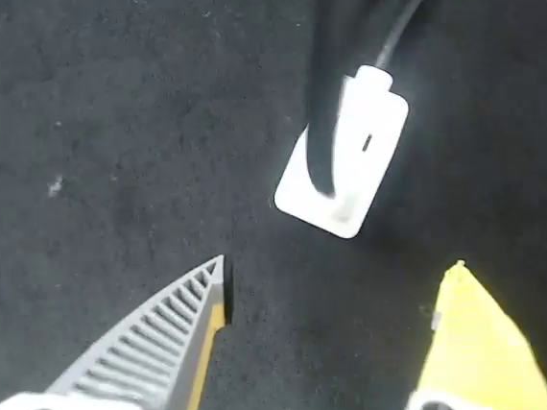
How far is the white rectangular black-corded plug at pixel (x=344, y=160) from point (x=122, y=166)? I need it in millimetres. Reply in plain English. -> About 86 millimeters apart.
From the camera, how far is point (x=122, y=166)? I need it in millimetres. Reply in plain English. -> 170 millimeters, roughly.
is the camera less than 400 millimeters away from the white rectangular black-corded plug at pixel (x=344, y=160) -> yes
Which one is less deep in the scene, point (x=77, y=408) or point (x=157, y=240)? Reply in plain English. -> Point (x=77, y=408) is nearer the lens.
